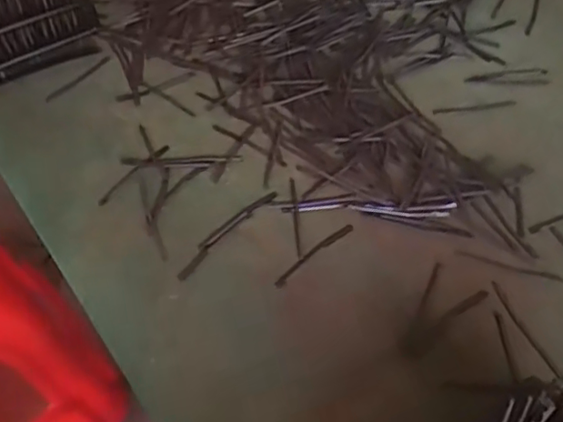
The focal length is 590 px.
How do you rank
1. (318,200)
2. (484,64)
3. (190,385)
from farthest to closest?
1. (484,64)
2. (318,200)
3. (190,385)

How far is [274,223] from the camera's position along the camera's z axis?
568 mm

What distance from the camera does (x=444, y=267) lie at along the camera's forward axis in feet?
1.746

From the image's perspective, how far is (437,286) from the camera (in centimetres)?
52.2

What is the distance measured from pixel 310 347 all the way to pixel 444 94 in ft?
1.117

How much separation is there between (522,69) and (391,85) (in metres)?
0.163

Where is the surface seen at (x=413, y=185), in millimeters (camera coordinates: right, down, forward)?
(132, -26, 580)

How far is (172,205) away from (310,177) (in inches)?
5.53

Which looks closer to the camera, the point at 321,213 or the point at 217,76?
the point at 321,213

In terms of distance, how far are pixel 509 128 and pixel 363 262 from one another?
24.4cm

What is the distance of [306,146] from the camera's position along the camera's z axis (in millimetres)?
620

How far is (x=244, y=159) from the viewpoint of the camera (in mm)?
618

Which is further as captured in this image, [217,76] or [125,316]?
[217,76]

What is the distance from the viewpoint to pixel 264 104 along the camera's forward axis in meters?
0.660

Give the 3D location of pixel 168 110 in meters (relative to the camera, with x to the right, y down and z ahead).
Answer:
(-0.129, -0.115, 0.680)

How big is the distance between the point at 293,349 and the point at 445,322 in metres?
0.133

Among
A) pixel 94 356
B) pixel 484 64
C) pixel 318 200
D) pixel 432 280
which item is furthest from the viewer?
pixel 94 356

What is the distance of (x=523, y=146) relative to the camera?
62.0 cm

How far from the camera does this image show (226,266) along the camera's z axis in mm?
542

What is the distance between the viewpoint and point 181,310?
1.705 feet

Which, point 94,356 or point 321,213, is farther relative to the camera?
point 94,356

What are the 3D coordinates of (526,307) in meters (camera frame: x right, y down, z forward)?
(0.215, 0.085, 0.507)

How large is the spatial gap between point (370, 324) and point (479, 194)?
0.180 meters
